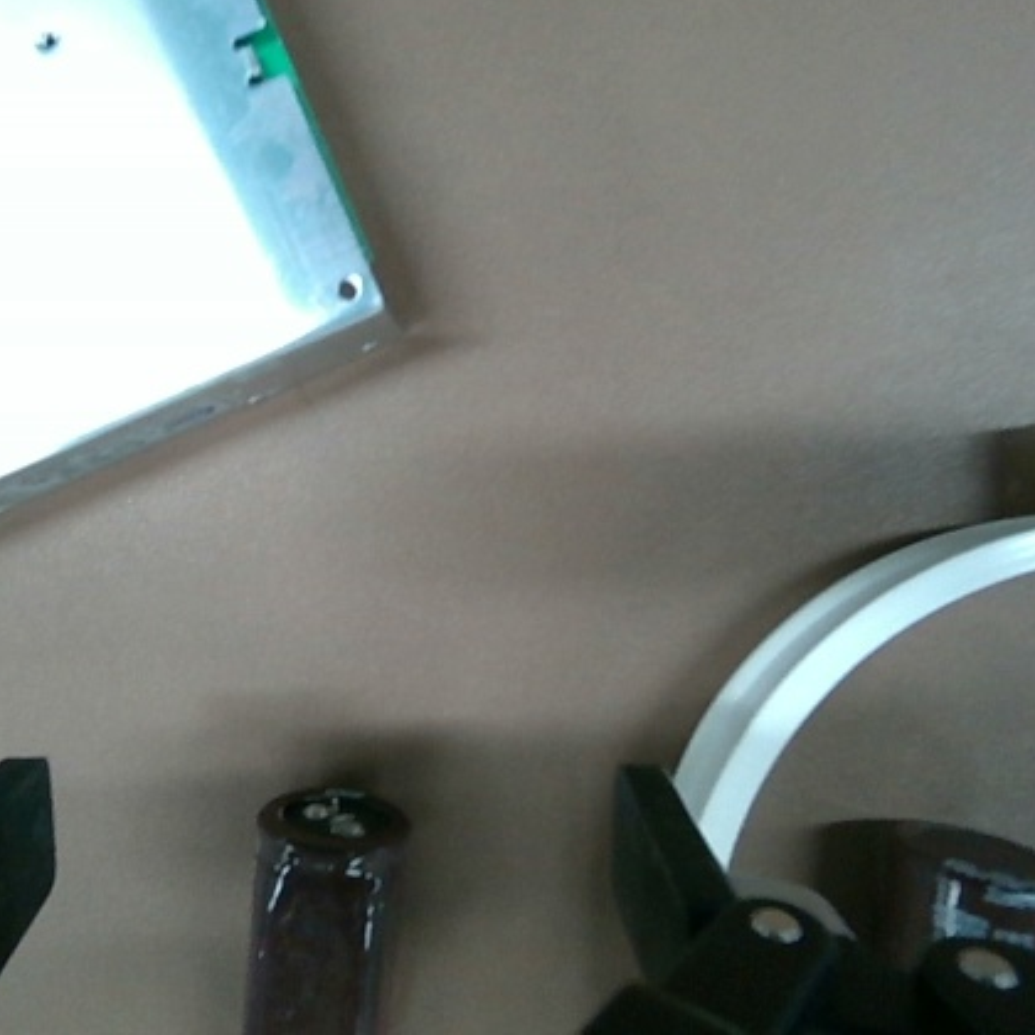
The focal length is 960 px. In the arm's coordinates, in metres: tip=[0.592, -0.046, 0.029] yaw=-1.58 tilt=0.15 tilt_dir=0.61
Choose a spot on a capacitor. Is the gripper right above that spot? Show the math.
Capacitor: pixel (321, 908)
Spot straight below the gripper: (359, 755)
Offset right in the picture ~ -0.004 m
Offset up in the picture ~ -0.021 m
Picture right, in the arm's axes = (cos(yaw), sin(yaw)) = (cos(-1.58), sin(-1.58)) = (-0.009, -1.000)
Picture up, in the arm's axes = (-sin(yaw), cos(yaw)) = (1.000, -0.009)
Move = offset right * picture right + offset up * picture up = -0.004 * (-0.009, -1.000) + (-0.021) * (1.000, -0.009) = (-0.021, 0.004) m
Target = tip + move = (0.592, -0.046) + (-0.021, 0.004) = (0.571, -0.042) m
Length of the move = sqrt((-0.021)**2 + 0.004**2) = 0.021 m
Lined up (within 0.02 m)? 0.021 >= 0.02, so no
